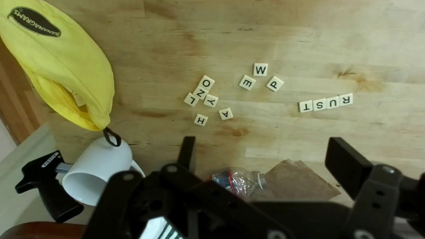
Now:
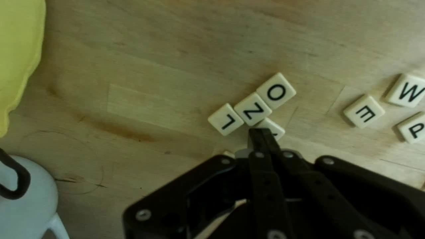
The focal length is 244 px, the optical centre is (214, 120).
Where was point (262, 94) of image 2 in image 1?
[201, 85]
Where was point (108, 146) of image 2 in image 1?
[147, 123]
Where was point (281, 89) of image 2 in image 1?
[207, 81]
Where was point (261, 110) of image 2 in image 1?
[203, 92]
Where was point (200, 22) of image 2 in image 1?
[167, 64]
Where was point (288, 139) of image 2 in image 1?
[221, 101]
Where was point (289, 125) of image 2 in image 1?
[219, 95]
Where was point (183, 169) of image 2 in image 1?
[182, 127]
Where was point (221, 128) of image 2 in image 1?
[191, 103]
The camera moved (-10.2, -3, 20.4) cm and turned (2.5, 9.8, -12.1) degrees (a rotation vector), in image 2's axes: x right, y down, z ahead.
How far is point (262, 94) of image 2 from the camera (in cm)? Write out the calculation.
Same point in image 1: (201, 85)
Lens distortion: small
With the camera's turn undone = (201, 85) rotated by (-2.5, -9.8, 12.1) degrees = (166, 89)
Disparity in x = 166 − 262 = -96 px
Pixels from centre = 166 − 214 = -48 px
Depth = (focal length × move right − pixels from centre × move ahead) / disparity = (244 × (-10.2) − (-48) × 20.4) / (-96) = (-2488.8 − (-979.2)) / (-96) = -1509.6 / (-96) = 15.7 cm
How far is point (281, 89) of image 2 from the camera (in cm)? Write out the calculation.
Same point in image 1: (207, 81)
Lens distortion: small
With the camera's turn undone = (207, 81) rotated by (-2.5, -9.8, 12.1) degrees = (172, 86)
Disparity in x = 172 − 281 = -109 px
Pixels from centre = 172 − 214 = -42 px
Depth = (focal length × move right − pixels from centre × move ahead) / disparity = (244 × (-10.2) − (-42) × 20.4) / (-109) = (-2488.8 − (-856.8)) / (-109) = -1632 / (-109) = 15.0 cm
